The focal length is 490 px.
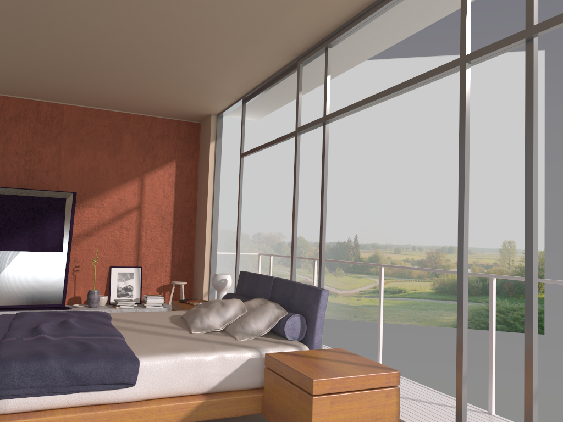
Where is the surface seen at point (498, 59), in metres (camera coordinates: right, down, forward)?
(10.00, -7.01, 22.48)

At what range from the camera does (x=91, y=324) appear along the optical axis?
368cm

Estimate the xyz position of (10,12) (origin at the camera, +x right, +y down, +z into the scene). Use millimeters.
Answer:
(-2332, -1711, 4198)

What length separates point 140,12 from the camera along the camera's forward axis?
412 centimetres

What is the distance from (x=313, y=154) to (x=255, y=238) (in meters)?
5.16

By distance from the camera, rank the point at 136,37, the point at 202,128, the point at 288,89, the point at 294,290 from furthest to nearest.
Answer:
the point at 202,128 > the point at 288,89 > the point at 136,37 > the point at 294,290

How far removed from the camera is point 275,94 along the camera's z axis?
246 inches

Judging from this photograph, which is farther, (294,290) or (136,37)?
(136,37)

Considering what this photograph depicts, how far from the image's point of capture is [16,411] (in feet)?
8.44

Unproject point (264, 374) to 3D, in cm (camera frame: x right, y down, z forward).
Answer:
(-11, 102, 305)

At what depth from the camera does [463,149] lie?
2891 mm

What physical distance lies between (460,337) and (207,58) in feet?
12.2

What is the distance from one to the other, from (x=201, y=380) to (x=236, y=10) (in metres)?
2.89

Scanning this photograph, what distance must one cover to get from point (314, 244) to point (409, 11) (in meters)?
20.3

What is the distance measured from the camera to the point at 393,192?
23224 millimetres

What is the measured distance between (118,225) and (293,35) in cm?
421

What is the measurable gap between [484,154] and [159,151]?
18.6 metres

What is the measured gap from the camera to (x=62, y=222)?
6572 mm

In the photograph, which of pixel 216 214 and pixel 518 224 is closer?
pixel 216 214

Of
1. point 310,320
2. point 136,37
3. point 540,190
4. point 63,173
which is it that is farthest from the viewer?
point 540,190

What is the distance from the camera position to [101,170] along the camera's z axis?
284 inches

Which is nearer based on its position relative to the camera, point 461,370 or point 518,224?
point 461,370

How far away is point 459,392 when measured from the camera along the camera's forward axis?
110 inches
